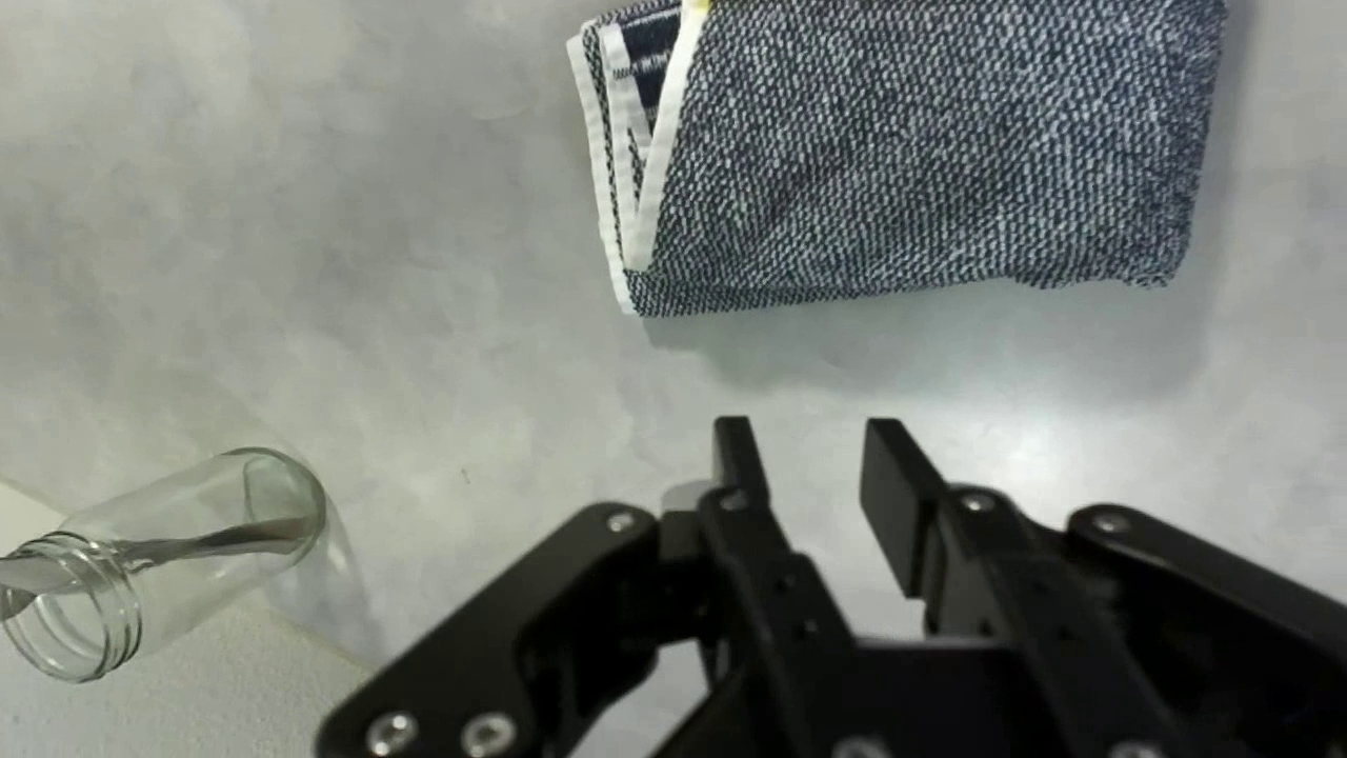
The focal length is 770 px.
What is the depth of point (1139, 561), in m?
0.111
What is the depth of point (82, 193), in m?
0.460
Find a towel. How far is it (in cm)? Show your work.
Location: (853, 148)
Edges: (590, 158), (1202, 158)
Size in the image = 1202 − 590 = 612 px
Actual size ≈ 23.0 cm
Depth = focal length × actual size / size in the image = 770 × 23.0 / 612 = 28.9 cm
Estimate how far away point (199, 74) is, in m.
0.413
